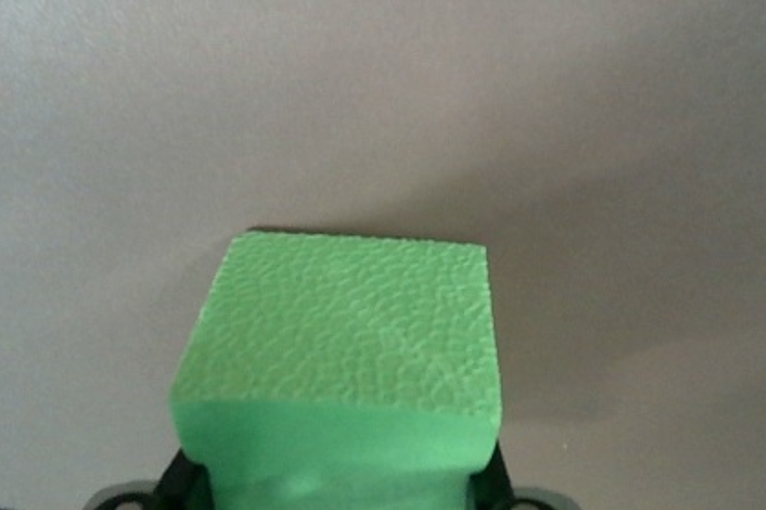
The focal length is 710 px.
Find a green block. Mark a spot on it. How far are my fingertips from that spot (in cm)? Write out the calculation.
Where the fingertips would meet: at (345, 473), depth ≈ 16.4 cm
Green block: at (337, 397), depth ≈ 12.7 cm
Ahead = object depth − fingertip depth = 12.7 − 16.4 = -3.7 cm
Right of the fingertips ≈ 0.1 cm
Down from the fingertips ≈ -2.8 cm
Total distance = √(ahead² + right² + down²) = √((-3.7)² + 0.1² + (-2.8)²) = 4.6 cm
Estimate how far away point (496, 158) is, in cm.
16.6
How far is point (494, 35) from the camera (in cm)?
15.4
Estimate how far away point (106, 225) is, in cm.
17.9
